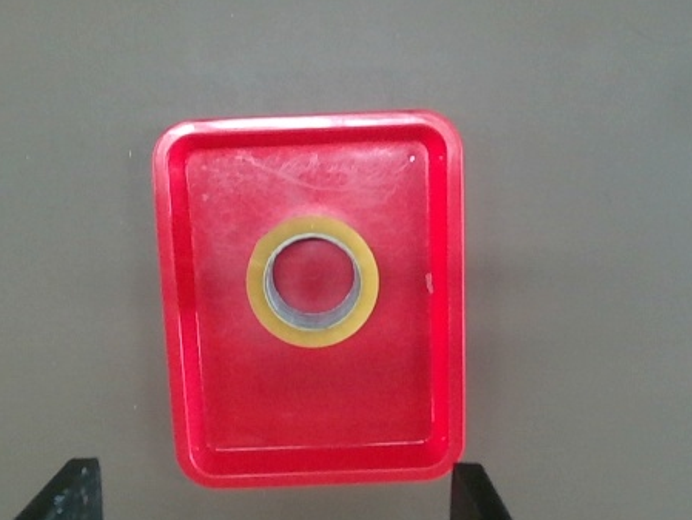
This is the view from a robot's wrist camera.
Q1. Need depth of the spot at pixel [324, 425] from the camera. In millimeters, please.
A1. 572

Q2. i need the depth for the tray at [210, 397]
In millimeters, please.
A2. 564

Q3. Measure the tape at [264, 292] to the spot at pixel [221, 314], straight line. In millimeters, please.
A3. 67

